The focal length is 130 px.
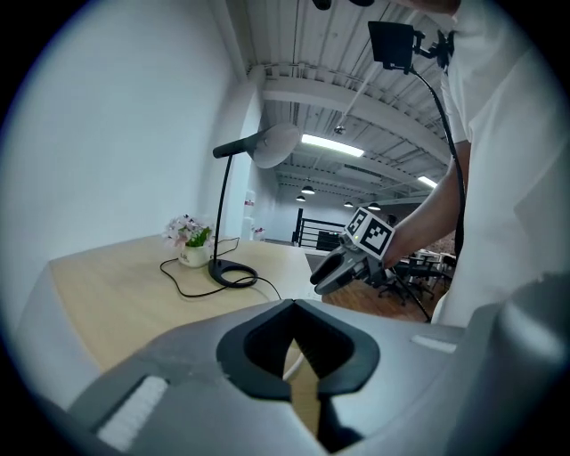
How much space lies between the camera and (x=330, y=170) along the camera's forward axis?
4.107 metres

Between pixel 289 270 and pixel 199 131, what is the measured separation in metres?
1.272

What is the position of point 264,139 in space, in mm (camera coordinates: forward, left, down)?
(303, 54, -228)

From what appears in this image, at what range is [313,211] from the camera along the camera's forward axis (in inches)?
185.61

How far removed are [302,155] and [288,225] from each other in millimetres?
2352

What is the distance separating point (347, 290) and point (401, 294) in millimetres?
876

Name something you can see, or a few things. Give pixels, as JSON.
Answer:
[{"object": "exposed white ceiling", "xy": [294, 54]}, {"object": "black railing", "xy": [312, 234]}]

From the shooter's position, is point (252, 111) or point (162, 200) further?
point (252, 111)

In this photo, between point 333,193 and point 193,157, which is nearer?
point 193,157

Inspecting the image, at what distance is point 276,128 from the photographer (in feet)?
0.971

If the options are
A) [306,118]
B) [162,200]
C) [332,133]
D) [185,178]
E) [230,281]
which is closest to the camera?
[230,281]

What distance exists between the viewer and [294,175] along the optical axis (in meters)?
4.455

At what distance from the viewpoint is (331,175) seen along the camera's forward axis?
4260 mm

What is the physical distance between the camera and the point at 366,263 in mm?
224

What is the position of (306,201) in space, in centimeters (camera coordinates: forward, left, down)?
(470.3, -73.4, -97.9)

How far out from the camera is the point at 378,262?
0.214m

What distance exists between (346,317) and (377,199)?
18.700 feet

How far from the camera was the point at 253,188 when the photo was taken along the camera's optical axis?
2.738 metres
